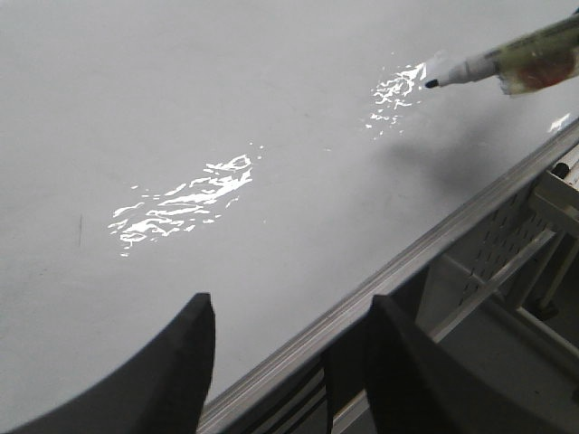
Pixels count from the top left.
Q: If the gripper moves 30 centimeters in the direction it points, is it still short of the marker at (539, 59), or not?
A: no
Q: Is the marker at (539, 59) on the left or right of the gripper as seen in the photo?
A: right
